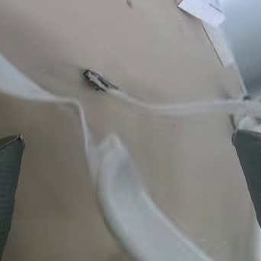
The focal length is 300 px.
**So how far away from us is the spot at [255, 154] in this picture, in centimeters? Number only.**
9.3

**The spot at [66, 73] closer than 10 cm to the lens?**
No

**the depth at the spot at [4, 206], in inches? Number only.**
3.2

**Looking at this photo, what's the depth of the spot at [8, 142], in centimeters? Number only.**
8.7

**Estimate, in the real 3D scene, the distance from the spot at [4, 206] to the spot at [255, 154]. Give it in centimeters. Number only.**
7.4

